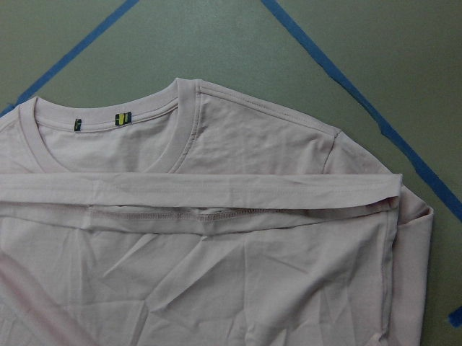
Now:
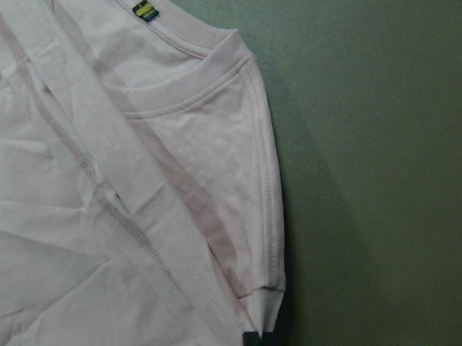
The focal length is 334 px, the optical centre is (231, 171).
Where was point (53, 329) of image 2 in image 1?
out of view
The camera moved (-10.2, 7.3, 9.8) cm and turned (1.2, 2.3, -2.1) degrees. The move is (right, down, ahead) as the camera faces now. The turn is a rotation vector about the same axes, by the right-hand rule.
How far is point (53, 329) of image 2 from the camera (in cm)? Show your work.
Match in image 1: out of view, so can't triangulate
Depth ≈ 20.4 cm
